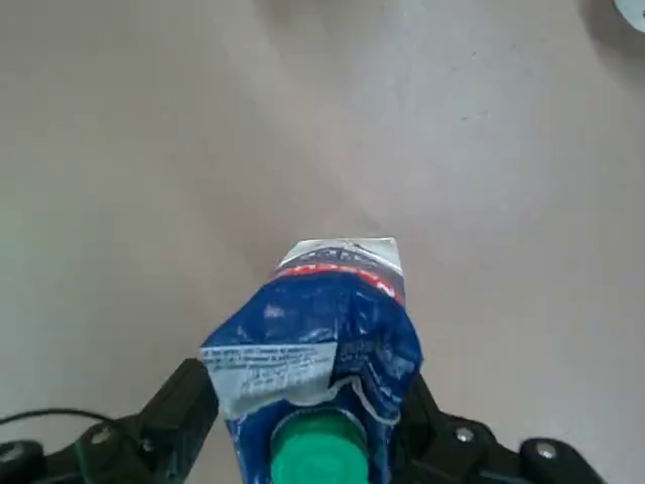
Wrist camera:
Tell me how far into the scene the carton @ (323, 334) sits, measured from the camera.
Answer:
0.108m
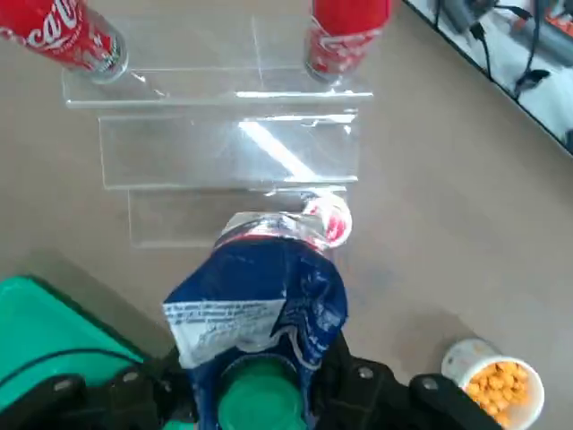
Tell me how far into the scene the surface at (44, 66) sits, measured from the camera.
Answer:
0.451m
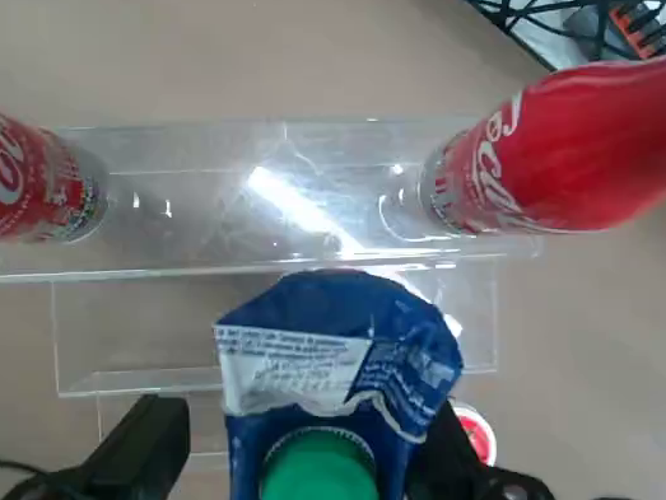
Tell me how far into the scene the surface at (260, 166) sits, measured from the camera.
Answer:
0.254m
